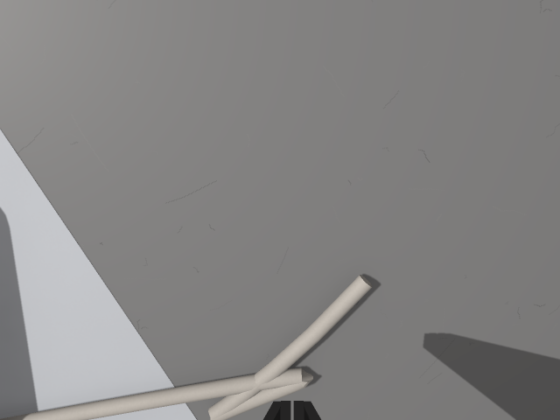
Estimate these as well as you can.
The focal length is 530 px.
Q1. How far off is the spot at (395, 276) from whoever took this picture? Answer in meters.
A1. About 0.187 meters.

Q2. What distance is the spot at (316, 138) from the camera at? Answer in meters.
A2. It's about 0.174 meters away.

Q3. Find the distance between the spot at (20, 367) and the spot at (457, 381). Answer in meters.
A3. Estimated: 0.163 meters.

